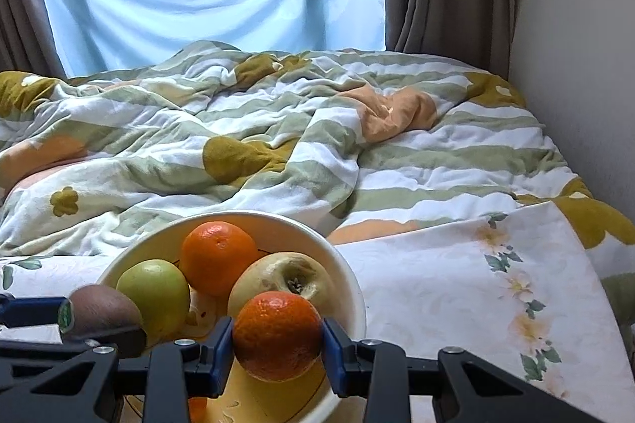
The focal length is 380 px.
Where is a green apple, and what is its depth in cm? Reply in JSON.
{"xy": [156, 285], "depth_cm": 23.8}
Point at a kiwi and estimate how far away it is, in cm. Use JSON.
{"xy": [95, 308], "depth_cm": 18.8}
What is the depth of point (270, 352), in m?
0.121
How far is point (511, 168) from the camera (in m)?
0.614
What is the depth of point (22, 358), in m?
0.126
